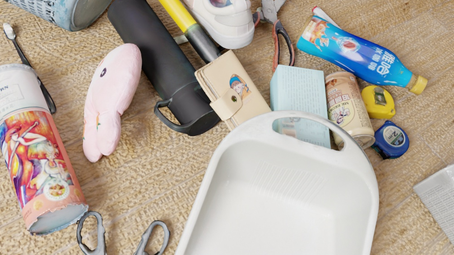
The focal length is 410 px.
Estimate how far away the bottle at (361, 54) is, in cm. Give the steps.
Edges: (303, 29), (425, 87)
Real size: about 22.6 cm
Size in pixels = sqrt((425 - 303)^2 + (87 - 29)^2) = 135 px
Distance = focal length * real size / size in pixels = 410 * 22.6 / 135 = 68.6 cm
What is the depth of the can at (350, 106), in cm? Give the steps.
Edges: (343, 71), (363, 148)
Real size: about 12.2 cm
Size in pixels = sqrt((363 - 343)^2 + (148 - 71)^2) = 80 px
Distance = focal length * real size / size in pixels = 410 * 12.2 / 80 = 62.5 cm
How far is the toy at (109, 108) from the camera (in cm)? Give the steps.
Edges: (129, 43), (89, 161)
Real size: about 16.5 cm
Size in pixels = sqrt((129 - 89)^2 + (161 - 43)^2) = 125 px
Distance = focal length * real size / size in pixels = 410 * 16.5 / 125 = 54.1 cm
